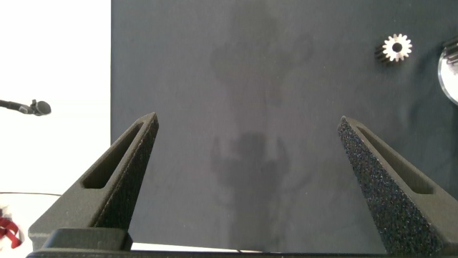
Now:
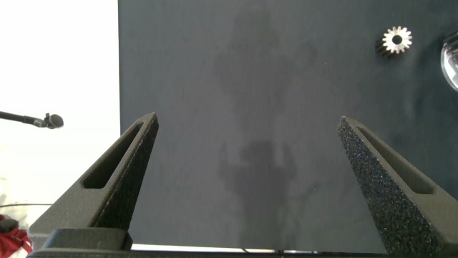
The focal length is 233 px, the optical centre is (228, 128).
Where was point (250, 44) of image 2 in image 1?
[249, 43]
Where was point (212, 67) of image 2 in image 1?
[209, 63]
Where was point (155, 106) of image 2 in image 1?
[148, 101]
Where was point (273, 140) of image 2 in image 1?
[268, 142]
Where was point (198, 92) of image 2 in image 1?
[194, 89]
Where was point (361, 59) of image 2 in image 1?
[360, 64]
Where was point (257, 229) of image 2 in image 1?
[248, 230]
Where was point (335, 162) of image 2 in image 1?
[328, 166]
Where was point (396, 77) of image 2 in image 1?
[394, 85]
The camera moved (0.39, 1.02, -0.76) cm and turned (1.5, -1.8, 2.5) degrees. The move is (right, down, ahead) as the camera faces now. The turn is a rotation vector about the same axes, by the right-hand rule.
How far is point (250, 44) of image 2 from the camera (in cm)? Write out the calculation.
Match in image 1: (249, 43)
Lens distortion: small
With the camera's turn undone = (249, 43) rotated by (-1.5, 1.8, -2.5) degrees = (253, 49)
Parallax in y = 49 − 44 = 5 px, too small to triangulate
Depth ≈ 41.7 cm
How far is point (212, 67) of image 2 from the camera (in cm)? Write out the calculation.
Match in image 1: (209, 63)
Lens distortion: small
With the camera's turn undone = (209, 63) rotated by (-1.5, 1.8, -2.5) degrees = (214, 70)
Parallax in y = 70 − 67 = 3 px, too small to triangulate
Depth ≈ 42.5 cm
